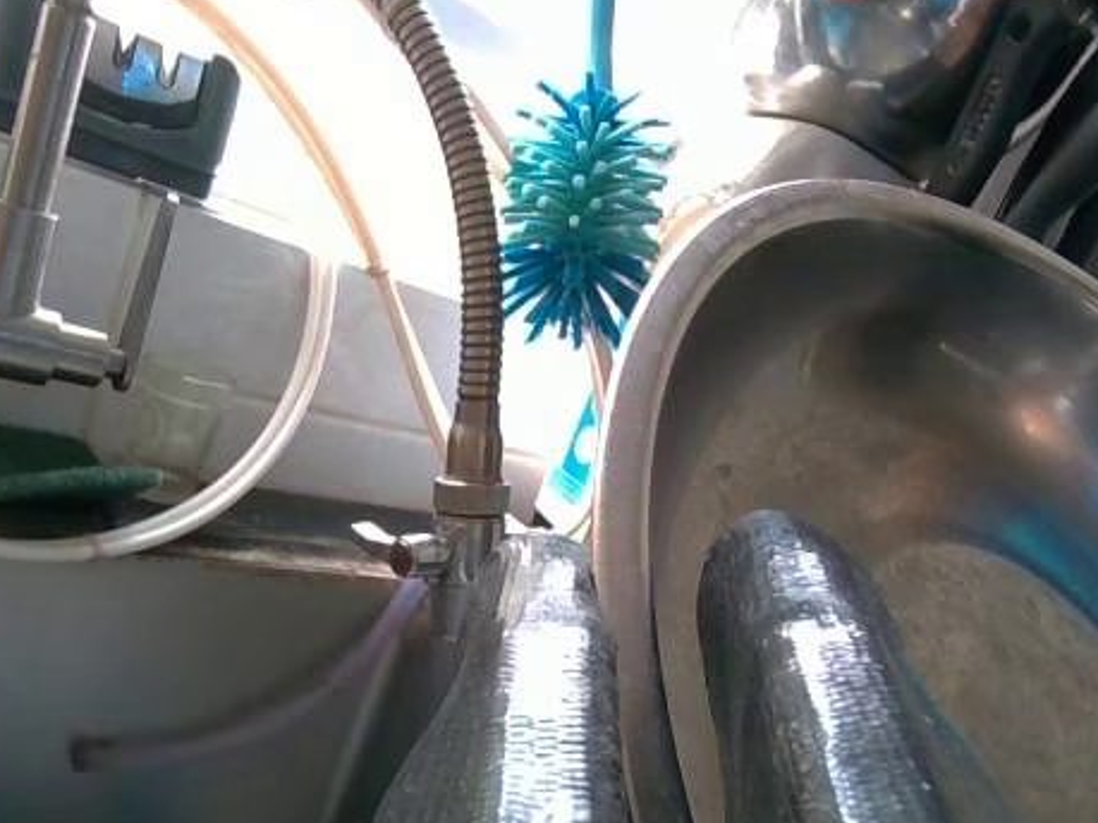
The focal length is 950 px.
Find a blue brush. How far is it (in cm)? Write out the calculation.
Location: (584, 178)
Edges: (527, 139), (665, 157)
Apparent size = √((665 - 527)² + (157 - 139)²) = 139 px
Real size ≈ 5.0 cm
Depth = focal length × real size / apparent size = 950 × 5.0 / 139 = 34.2 cm
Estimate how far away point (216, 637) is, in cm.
43.9
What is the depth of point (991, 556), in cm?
19.6
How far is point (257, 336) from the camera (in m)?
0.44
